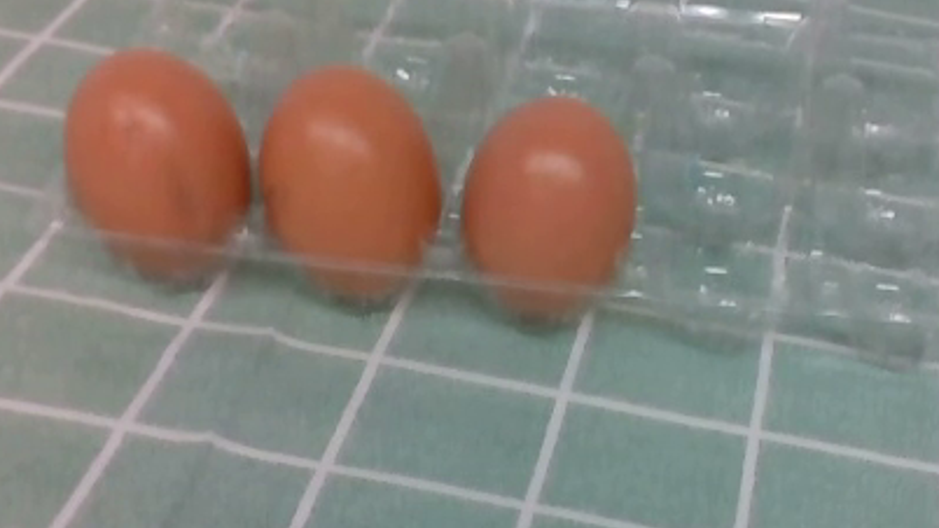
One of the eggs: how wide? I'd say 4.0 cm.
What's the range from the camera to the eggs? It's 32.0 cm away.
